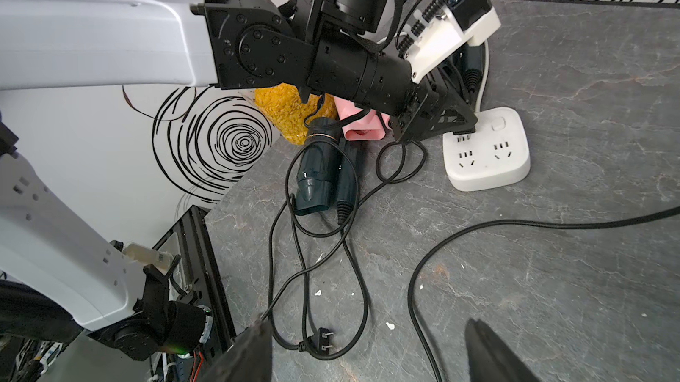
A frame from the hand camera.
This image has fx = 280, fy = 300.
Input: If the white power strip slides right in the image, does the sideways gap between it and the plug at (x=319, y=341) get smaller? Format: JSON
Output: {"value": "no"}
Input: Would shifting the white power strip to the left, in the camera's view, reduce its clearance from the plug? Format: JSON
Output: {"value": "yes"}
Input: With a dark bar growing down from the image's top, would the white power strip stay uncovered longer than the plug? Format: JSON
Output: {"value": "no"}
